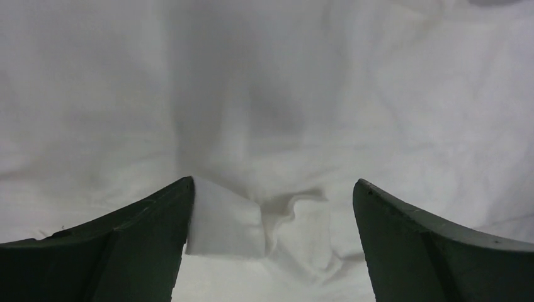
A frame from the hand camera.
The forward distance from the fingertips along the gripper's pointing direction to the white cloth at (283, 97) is 5 cm.
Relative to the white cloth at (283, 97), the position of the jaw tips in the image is lower.
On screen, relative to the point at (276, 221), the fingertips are higher.
